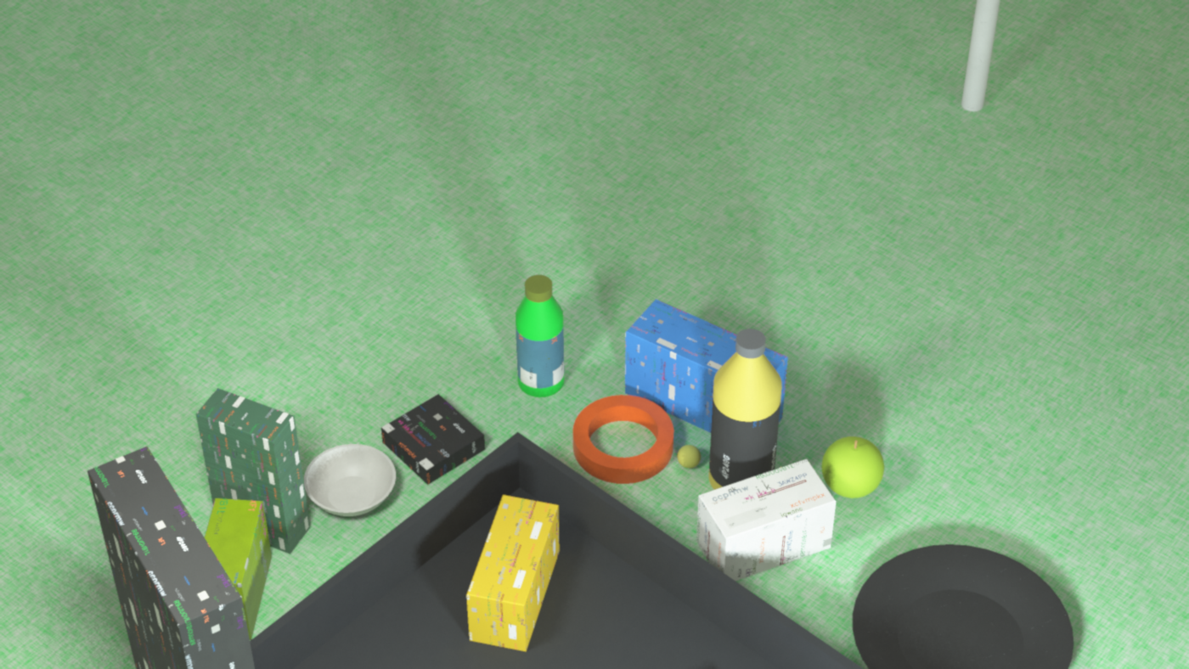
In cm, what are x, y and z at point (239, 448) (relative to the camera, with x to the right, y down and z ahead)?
(-35.5, 11.4, 215.8)

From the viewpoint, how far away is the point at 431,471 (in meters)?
2.30

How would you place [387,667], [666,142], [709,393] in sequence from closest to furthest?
[387,667]
[709,393]
[666,142]

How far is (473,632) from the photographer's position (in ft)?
7.06

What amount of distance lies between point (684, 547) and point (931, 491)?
0.31 metres

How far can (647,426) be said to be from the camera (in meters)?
2.37

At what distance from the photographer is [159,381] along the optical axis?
7.954ft

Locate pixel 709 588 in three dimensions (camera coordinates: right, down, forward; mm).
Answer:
(114, 252, 2146)

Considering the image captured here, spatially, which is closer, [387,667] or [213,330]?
[387,667]

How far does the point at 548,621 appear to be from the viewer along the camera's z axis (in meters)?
2.18

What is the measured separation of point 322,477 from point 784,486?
0.49 meters

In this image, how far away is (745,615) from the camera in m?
2.13

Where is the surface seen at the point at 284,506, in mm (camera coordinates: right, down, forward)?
(-314, 175, 2196)

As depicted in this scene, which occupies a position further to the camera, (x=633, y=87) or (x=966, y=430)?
(x=633, y=87)

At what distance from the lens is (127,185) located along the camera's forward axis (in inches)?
104.91

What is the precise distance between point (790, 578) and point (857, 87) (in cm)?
82.7

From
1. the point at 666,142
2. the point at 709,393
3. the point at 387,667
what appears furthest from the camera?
the point at 666,142

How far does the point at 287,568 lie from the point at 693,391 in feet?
1.55

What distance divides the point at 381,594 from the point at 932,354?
0.69 metres

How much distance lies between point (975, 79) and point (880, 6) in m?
0.25

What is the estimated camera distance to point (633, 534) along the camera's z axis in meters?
2.19

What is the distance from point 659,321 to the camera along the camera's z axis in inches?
92.65

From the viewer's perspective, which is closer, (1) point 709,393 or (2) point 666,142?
(1) point 709,393
